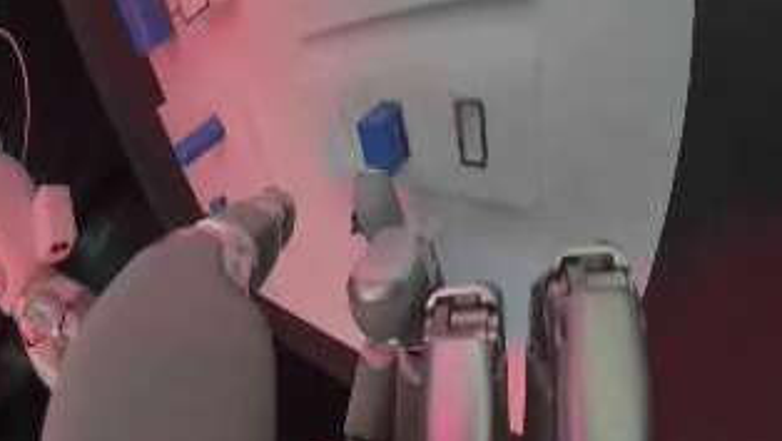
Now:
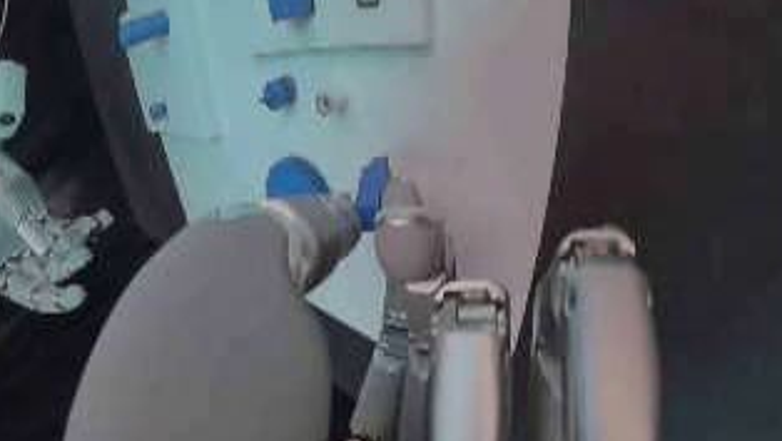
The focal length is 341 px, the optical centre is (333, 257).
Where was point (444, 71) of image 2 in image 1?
[547, 225]
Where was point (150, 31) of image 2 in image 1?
[206, 141]
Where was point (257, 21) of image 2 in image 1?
[339, 152]
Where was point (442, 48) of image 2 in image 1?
[546, 207]
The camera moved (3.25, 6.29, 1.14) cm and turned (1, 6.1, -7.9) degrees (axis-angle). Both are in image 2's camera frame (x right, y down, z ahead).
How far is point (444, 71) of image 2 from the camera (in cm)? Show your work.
Same point in image 1: (547, 225)
Lens distortion: too large to triangulate
Depth ≈ 12.5 cm
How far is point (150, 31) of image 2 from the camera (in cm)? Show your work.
Same point in image 1: (206, 141)
Lens distortion: too large to triangulate
Depth ≈ 21.0 cm
